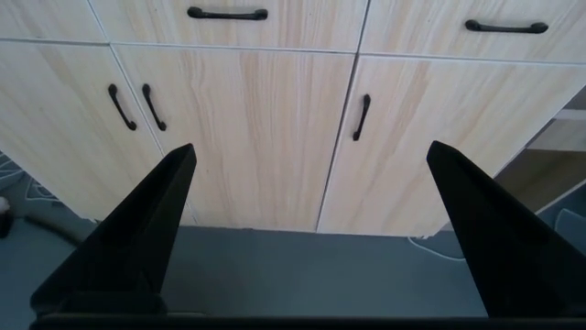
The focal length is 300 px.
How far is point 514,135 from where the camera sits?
70.3cm

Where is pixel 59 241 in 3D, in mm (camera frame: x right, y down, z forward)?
(-898, 291, 1153)

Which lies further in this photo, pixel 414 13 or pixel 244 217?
pixel 244 217

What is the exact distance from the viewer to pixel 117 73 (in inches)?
23.32

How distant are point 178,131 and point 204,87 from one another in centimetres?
17.3

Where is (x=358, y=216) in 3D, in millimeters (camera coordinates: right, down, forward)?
(243, 179, 1064)

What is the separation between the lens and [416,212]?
103.2cm

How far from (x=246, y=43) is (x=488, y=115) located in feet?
1.769

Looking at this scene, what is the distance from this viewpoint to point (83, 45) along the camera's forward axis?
21.16 inches

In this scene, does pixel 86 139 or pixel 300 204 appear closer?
pixel 86 139

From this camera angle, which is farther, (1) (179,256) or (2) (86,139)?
(1) (179,256)

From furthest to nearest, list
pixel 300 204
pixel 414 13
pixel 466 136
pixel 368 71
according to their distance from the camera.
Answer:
pixel 300 204, pixel 466 136, pixel 368 71, pixel 414 13

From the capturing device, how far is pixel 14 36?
1.717ft

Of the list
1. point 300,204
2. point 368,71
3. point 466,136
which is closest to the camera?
point 368,71

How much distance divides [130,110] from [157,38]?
22.6 cm

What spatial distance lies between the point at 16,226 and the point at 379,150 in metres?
1.415

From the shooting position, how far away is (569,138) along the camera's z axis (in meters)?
0.738

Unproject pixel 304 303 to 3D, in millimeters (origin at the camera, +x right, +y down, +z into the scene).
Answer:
(49, 472, 1023)

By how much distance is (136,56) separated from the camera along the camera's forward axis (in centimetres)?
55.8

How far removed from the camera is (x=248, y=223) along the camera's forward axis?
1142 mm

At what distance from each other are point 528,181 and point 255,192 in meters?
1.033

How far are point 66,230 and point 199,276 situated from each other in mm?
591

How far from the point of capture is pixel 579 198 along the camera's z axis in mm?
1368
